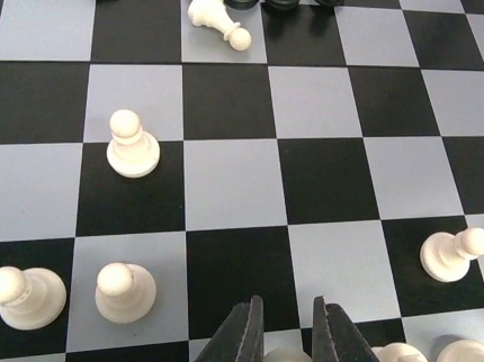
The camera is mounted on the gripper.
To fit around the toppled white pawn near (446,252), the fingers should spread 1.4 cm.
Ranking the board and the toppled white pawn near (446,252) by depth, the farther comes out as the board.
